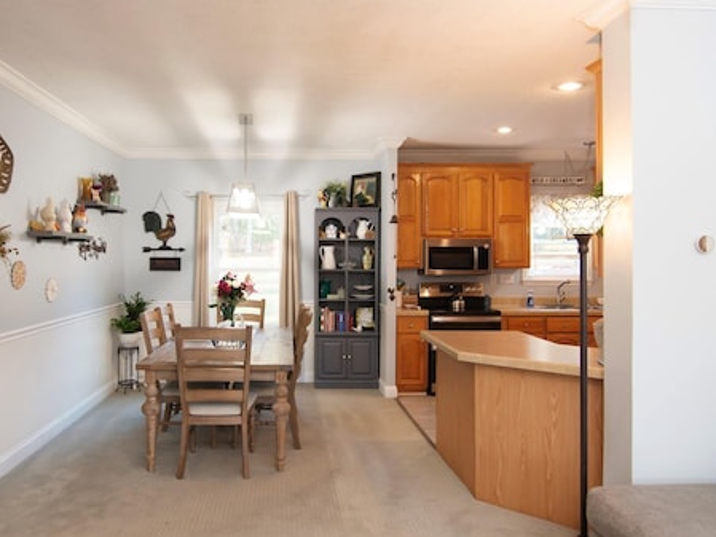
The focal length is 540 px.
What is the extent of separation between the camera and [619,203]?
2539 mm

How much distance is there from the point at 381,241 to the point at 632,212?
3471 millimetres

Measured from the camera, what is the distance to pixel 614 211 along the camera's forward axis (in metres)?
2.58

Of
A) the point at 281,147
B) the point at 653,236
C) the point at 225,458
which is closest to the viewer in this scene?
the point at 653,236

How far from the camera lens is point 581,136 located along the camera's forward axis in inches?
212

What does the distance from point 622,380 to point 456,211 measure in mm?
3454

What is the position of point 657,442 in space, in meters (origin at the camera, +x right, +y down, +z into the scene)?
(1.29, 0.76, 2.50)

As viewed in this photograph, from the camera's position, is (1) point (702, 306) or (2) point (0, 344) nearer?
(1) point (702, 306)

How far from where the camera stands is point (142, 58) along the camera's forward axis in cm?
305

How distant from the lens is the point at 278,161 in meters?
5.96

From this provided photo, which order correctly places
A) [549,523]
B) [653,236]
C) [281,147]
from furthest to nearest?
[281,147]
[549,523]
[653,236]

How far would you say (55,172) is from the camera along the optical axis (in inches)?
156

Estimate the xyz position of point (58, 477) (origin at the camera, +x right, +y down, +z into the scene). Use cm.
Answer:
(-188, 131, 322)

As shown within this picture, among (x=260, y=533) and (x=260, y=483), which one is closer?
(x=260, y=533)

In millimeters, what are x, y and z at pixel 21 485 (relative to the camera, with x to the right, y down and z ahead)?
(-2032, 1309, 3079)

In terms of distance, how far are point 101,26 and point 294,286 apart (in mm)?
3560

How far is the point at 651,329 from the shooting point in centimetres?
248

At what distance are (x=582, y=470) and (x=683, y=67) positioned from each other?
6.05ft

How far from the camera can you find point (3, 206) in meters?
3.22

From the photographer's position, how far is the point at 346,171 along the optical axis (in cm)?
605

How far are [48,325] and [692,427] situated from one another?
3.98m

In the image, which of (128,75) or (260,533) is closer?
(260,533)

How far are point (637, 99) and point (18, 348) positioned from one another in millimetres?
3795
